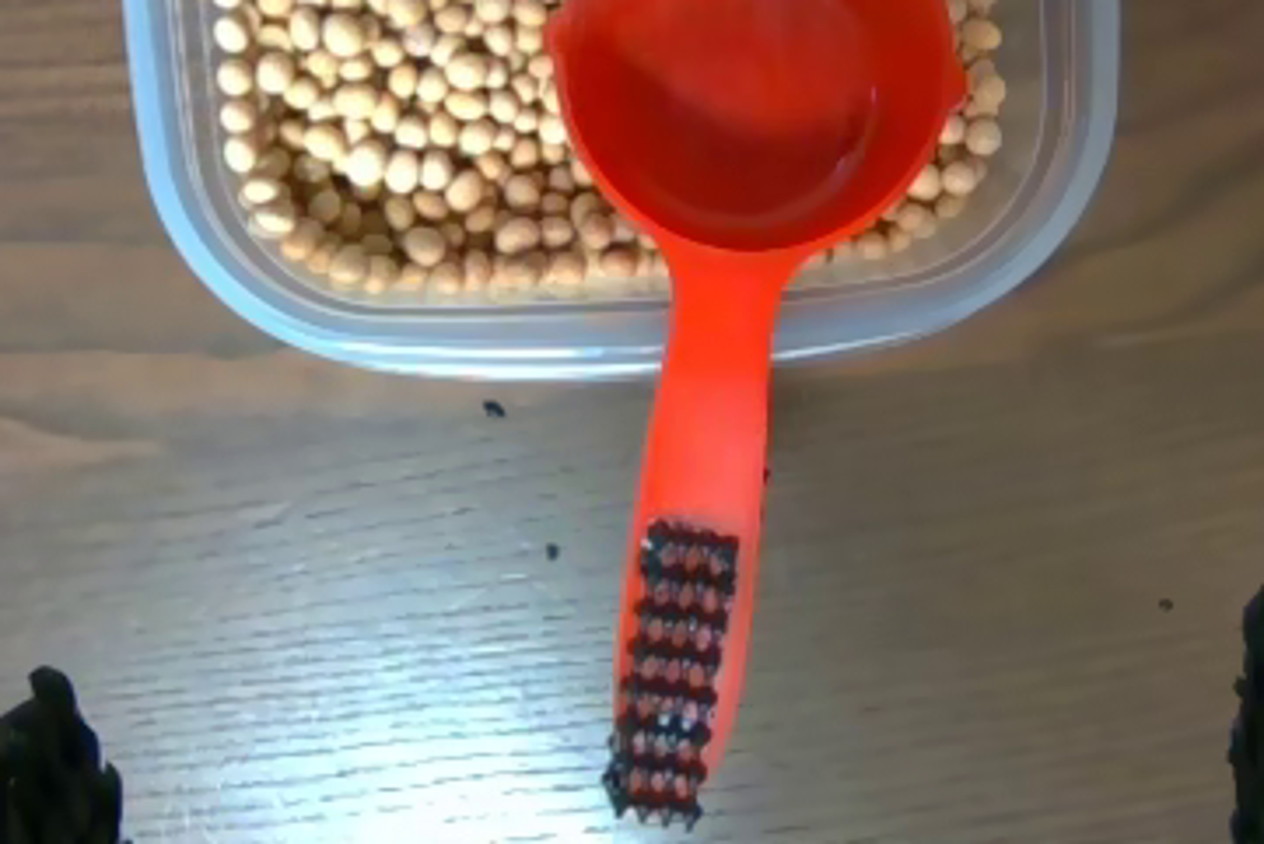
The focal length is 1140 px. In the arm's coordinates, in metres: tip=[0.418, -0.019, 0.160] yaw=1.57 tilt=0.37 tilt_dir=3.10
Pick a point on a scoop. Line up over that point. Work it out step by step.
Scoop: at (761, 85)
Spot straight below the gripper: (621, 524)
Gap right in the picture ~ 0.024 m
Gap up in the picture ~ 0.073 m
Picture right, in the arm's axes = (cos(yaw), sin(yaw)) = (cos(1.57), sin(1.57)) = (0.001, 1.000)
Picture up, in the arm's axes = (-sin(yaw), cos(yaw)) = (-1.000, 0.001)
Move = gap right * picture right + gap up * picture up = 0.024 * (0.001, 1.000) + 0.073 * (-1.000, 0.001) = (-0.073, 0.024) m
New position = tip + move = (0.418, -0.019) + (-0.073, 0.024) = (0.345, 0.005) m
Length of the move = sqrt((-0.073)**2 + 0.024**2) = 0.077 m
Lined up already (within 0.02 m)? 0.077 >= 0.02, so no
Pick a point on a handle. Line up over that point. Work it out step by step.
Handle: at (705, 422)
Spot straight below the gripper: (621, 524)
Gap right in the picture ~ 0.014 m
Gap up in the picture ~ 0.017 m
Picture right, in the arm's axes = (cos(yaw), sin(yaw)) = (cos(1.57), sin(1.57)) = (0.001, 1.000)
Picture up, in the arm's axes = (-sin(yaw), cos(yaw)) = (-1.000, 0.001)
Move = gap right * picture right + gap up * picture up = 0.014 * (0.001, 1.000) + 0.017 * (-1.000, 0.001) = (-0.017, 0.014) m
New position = tip + move = (0.418, -0.019) + (-0.017, 0.014) = (0.401, -0.005) m
Length of the move = sqrt((-0.017)**2 + 0.014**2) = 0.022 m
Lined up already (within 0.02 m)? 0.022 >= 0.02, so no
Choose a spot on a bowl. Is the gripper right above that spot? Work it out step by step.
Bowl: at (863, 306)
Spot straight below the gripper: (621, 524)
Gap right in the picture ~ 0.042 m
Gap up in the picture ~ 0.035 m
Picture right, in the arm's axes = (cos(yaw), sin(yaw)) = (cos(1.57), sin(1.57)) = (0.001, 1.000)
Picture up, in the arm's axes = (-sin(yaw), cos(yaw)) = (-1.000, 0.001)
Move = gap right * picture right + gap up * picture up = 0.042 * (0.001, 1.000) + 0.035 * (-1.000, 0.001) = (-0.035, 0.042) m
New position = tip + move = (0.418, -0.019) + (-0.035, 0.042) = (0.383, 0.023) m
Length of the move = sqrt((-0.035)**2 + 0.042**2) = 0.055 m
Lined up (within 0.02 m)? 0.055 >= 0.02, so no
